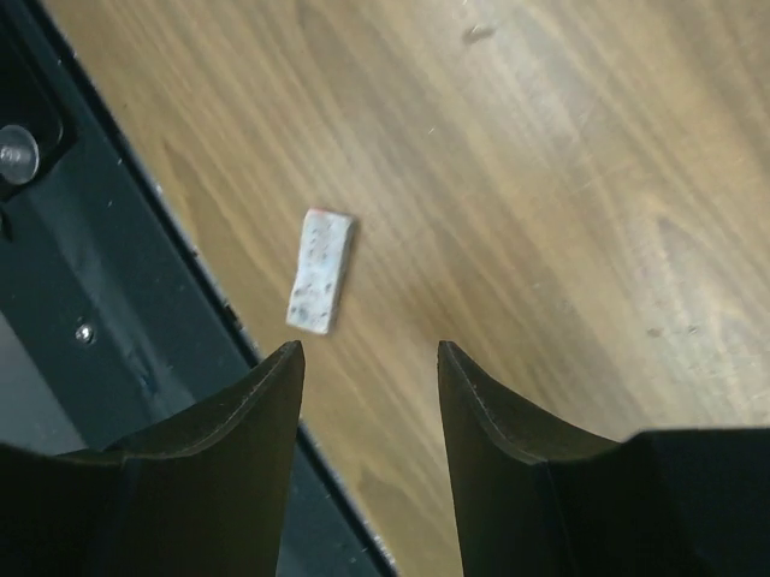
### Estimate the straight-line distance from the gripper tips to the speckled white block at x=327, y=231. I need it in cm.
Estimated at 7.8 cm.

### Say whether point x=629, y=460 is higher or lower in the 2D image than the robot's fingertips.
In the 2D image, point x=629, y=460 appears lower than the robot's fingertips.

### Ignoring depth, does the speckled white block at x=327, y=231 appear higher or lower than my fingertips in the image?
In the image, the speckled white block at x=327, y=231 appears higher than the fingertips.

